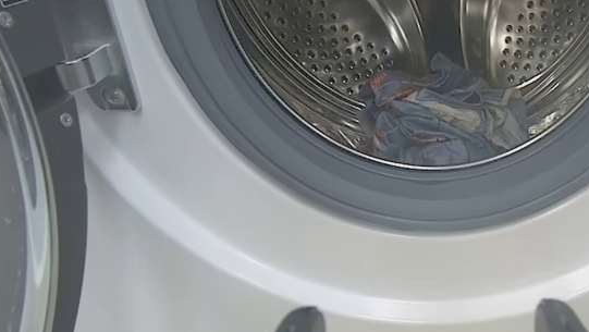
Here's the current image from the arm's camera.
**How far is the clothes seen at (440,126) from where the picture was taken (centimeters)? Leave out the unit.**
52.7

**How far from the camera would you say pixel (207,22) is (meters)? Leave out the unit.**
0.329

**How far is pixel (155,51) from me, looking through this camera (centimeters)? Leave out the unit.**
33.2

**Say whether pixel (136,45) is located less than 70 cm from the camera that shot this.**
yes

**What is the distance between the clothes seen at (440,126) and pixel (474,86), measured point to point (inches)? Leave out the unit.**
2.7

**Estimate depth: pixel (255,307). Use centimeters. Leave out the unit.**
39.6

